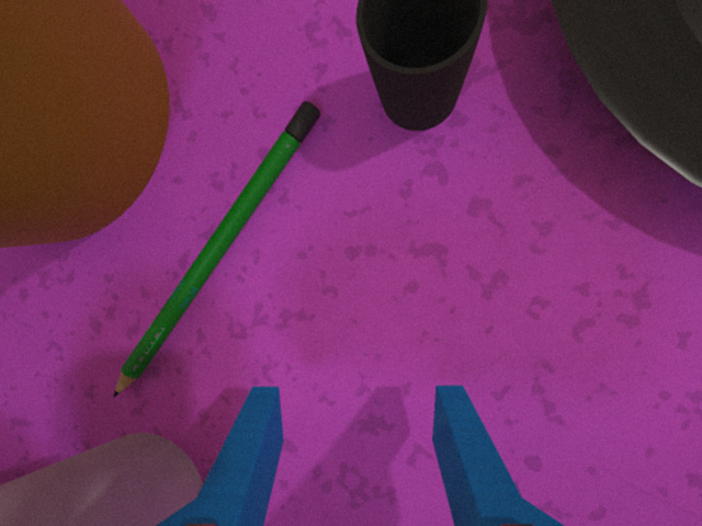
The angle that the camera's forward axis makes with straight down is 10°.
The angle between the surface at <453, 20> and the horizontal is 87°.
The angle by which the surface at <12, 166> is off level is 83°.
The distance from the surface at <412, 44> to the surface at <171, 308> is 0.138 metres.
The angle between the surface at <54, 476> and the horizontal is 83°.
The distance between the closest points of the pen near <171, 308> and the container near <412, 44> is 0.024 metres.
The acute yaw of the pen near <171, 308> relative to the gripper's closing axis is 53°.
